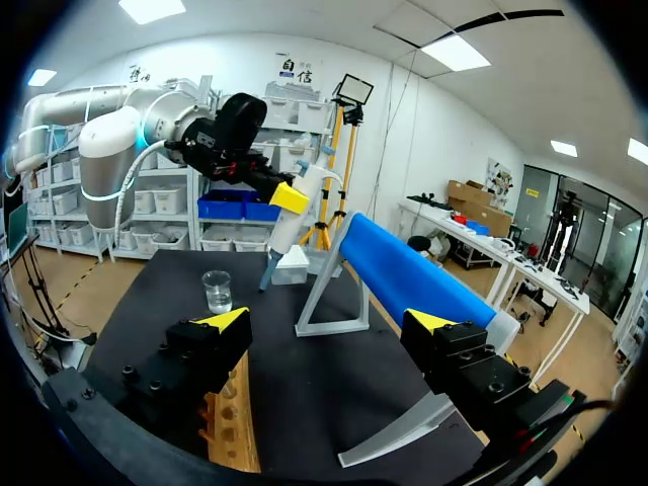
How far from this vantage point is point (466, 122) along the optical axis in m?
2.65

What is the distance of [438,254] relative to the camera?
258.3 cm

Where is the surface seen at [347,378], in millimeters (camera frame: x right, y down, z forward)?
(35, 255, 324)

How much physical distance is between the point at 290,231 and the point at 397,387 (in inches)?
13.10

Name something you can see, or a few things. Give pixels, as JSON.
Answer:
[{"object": "glass beaker", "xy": [216, 291]}]

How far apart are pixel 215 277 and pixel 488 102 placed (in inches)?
152.10

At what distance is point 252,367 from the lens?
315mm

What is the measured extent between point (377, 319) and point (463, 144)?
3562mm

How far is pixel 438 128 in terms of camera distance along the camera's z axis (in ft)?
8.40

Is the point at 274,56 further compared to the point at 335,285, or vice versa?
the point at 274,56

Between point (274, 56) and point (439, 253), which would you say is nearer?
point (274, 56)

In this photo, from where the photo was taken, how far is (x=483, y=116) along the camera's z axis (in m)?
2.71

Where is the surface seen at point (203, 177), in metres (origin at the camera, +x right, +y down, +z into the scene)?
(-1.219, -0.574, 1.765)

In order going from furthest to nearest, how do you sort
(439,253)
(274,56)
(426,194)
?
(426,194), (439,253), (274,56)

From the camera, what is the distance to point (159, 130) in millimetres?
194

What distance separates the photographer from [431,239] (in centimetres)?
268.7

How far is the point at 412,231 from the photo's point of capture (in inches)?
112.07

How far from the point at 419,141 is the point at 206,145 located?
2.99 metres
